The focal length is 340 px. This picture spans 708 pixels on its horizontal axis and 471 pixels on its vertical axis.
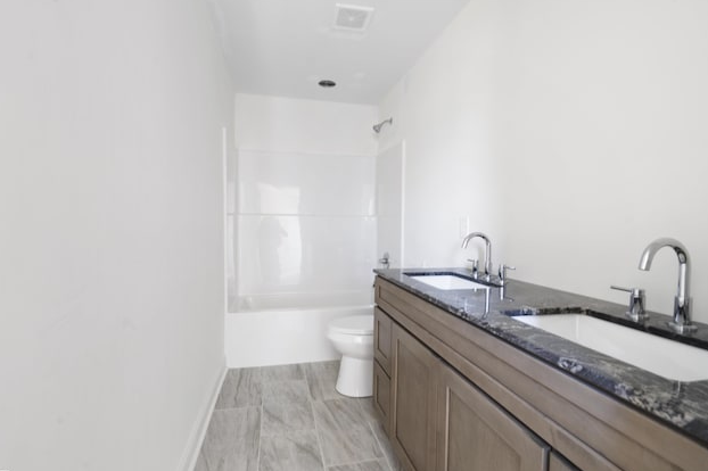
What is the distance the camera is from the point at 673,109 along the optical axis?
0.97 meters

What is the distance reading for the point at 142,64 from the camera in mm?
1053

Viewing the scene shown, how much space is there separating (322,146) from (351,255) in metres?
1.20

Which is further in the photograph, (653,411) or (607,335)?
(607,335)

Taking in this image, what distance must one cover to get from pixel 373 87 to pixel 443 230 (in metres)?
1.64

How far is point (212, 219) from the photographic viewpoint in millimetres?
2216

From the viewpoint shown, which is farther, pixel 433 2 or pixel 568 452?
pixel 433 2

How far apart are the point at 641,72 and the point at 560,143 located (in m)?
0.33

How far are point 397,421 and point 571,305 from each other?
2.95ft

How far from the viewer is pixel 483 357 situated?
2.97ft

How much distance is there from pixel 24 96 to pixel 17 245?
0.84ft

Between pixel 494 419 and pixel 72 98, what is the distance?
3.93 feet

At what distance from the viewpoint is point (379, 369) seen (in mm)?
1812

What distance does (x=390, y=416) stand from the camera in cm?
161

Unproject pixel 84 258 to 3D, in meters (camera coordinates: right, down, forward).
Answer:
(-0.60, 0.05, 0.75)

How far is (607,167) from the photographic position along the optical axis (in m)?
1.15

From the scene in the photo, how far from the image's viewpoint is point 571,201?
4.19 feet

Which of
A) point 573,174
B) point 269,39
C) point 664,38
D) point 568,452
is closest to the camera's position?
point 568,452

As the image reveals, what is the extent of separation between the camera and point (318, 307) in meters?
2.98

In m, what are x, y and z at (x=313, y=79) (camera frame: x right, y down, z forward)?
(-0.35, -1.36, 2.94)

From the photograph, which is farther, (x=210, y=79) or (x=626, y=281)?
(x=210, y=79)

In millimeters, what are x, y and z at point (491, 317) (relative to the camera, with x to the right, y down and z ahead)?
(374, 225, 929)

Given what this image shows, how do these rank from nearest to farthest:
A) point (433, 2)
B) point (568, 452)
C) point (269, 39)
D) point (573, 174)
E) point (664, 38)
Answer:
point (568, 452)
point (664, 38)
point (573, 174)
point (433, 2)
point (269, 39)
